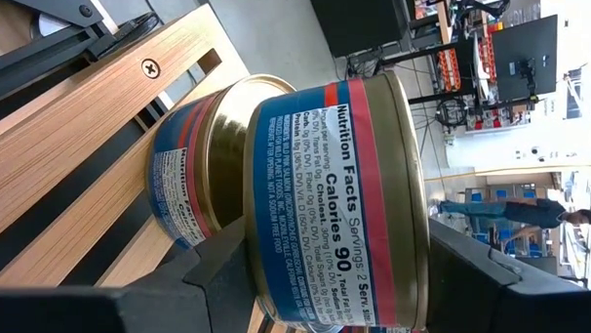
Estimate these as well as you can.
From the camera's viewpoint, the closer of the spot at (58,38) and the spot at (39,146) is the spot at (39,146).
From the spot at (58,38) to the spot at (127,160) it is 7 inches.
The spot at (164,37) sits 6 inches from the camera.
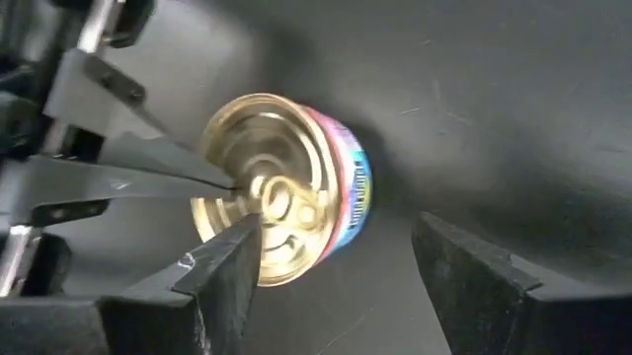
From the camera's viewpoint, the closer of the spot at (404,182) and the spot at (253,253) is the spot at (253,253).
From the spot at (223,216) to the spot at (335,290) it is 3 inches.
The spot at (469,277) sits 3 inches from the camera.
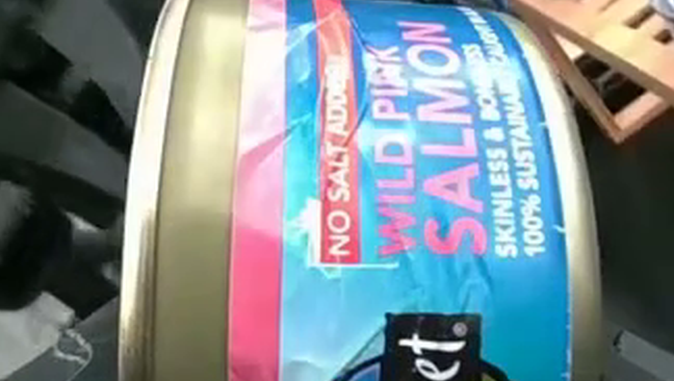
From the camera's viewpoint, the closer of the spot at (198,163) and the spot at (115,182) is the spot at (198,163).
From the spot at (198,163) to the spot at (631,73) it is 13 inches.
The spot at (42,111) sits 7 inches from the camera.
